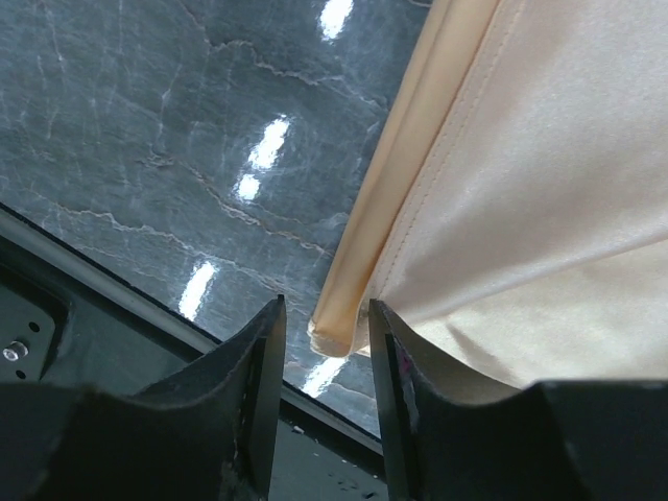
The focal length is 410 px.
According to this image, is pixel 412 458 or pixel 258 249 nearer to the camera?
pixel 412 458

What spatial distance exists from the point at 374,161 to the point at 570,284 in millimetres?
84

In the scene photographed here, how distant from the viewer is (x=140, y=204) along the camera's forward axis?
173 millimetres

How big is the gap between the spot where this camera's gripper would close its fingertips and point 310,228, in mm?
33

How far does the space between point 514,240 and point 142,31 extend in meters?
0.151

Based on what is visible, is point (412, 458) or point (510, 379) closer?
point (412, 458)

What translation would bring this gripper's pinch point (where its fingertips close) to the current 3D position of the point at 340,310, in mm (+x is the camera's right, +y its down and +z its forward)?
(5, 3, 19)

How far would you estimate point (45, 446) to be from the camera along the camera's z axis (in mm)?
31

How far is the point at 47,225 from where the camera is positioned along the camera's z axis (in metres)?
0.188

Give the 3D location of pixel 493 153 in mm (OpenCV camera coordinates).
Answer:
(53, -32, 133)

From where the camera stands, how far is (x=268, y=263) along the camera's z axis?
172 millimetres

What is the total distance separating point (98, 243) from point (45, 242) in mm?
31

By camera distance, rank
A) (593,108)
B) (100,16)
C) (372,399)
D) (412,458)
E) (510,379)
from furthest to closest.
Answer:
(372,399)
(510,379)
(100,16)
(593,108)
(412,458)

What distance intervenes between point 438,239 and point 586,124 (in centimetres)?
5.8

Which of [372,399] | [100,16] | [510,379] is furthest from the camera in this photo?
[372,399]

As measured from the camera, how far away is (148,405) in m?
0.043

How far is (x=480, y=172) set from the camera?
136 millimetres

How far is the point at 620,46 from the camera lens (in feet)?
0.377

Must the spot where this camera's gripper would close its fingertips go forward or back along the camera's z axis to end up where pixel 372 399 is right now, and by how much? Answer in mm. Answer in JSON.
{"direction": "forward", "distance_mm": 43}

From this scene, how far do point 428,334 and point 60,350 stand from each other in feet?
0.639

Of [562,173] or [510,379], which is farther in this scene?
[510,379]

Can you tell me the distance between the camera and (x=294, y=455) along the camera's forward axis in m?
0.218

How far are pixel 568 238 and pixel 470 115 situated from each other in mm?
54

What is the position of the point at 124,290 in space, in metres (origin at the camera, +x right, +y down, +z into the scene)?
(-0.101, 0.019, 0.197)

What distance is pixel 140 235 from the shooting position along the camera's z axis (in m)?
0.180

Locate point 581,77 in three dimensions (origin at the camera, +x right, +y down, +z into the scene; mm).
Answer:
(74, -52, 120)

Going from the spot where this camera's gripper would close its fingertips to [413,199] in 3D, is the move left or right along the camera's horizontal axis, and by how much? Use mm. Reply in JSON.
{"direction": "right", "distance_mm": 31}
